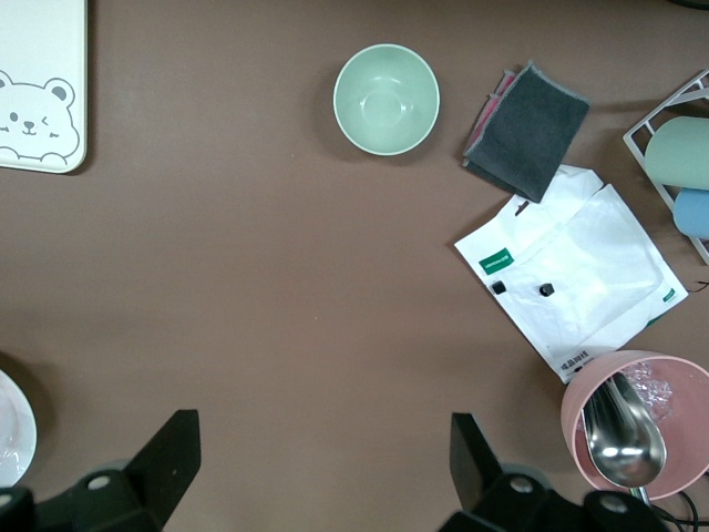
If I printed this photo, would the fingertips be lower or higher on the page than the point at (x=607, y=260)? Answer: lower
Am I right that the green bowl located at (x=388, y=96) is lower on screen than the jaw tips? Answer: no
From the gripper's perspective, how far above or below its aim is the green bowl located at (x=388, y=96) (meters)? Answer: up by 0.224
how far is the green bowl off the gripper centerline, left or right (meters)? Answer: right by 0.052
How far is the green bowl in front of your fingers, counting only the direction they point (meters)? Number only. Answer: 0.384
